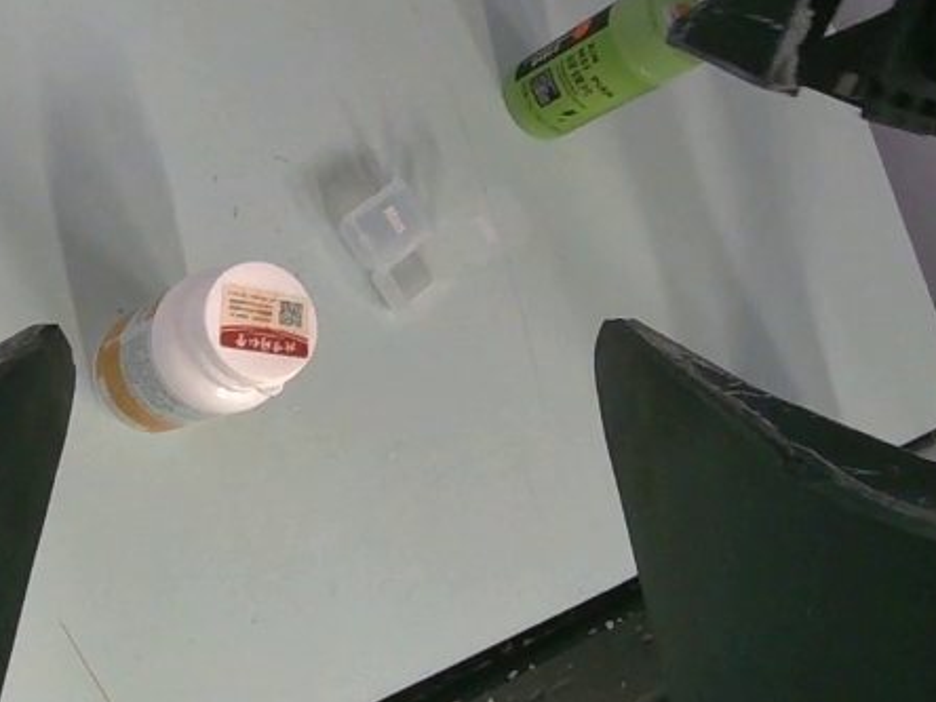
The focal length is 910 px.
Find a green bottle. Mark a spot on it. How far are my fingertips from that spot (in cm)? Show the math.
Where the fingertips would meet: at (331, 347), depth: about 14.9 cm
Green bottle: at (612, 60), depth: about 45.8 cm
Forward = object depth - fingertip depth = 45.8 - 14.9 = 30.9 cm
Right of the fingertips: about 13.8 cm
Down from the fingertips: about -10.5 cm
Total distance = sqrt(forward^2 + right^2 + down^2) = sqrt(30.9^2 + 13.8^2 + (-10.5)^2) = 35.4 cm
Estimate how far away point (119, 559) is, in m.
0.345
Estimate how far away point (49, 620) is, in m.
0.326
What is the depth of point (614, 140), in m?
0.562
